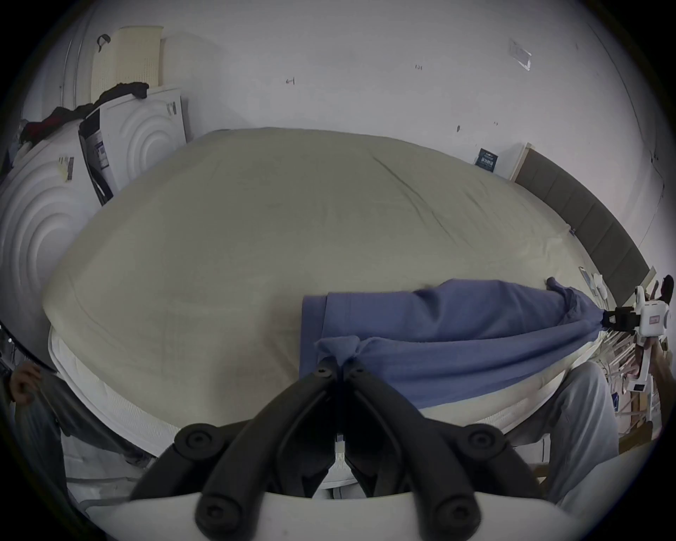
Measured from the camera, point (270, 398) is 13.1 centimetres away.
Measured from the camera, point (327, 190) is 35.0 centimetres away.
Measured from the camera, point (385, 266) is 24.0 centimetres away.
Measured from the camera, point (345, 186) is 36.8 centimetres away.
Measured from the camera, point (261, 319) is 17.6 centimetres away.
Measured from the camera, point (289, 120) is 85.5 centimetres away.
